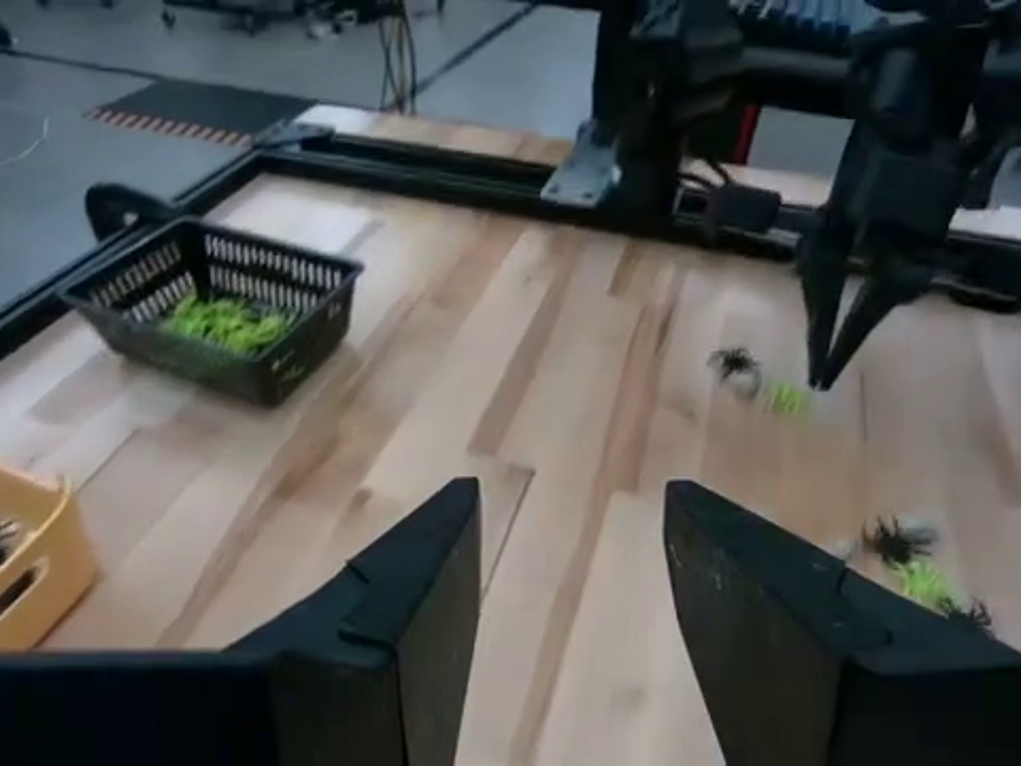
**Question:** In the picture, would the black basket at column 201, row 258 be moved right or left to get to the black spider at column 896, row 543? Format: JSON
**Answer:** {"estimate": "right"}

**Question:** Does the black basket at column 201, row 258 have a width below 0.07 metres? Format: JSON
**Answer:** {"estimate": false}

**Question:** In the photo, compared with the black basket at column 201, row 258, is the black spider down or up? Format: JSON
**Answer:** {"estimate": "down"}

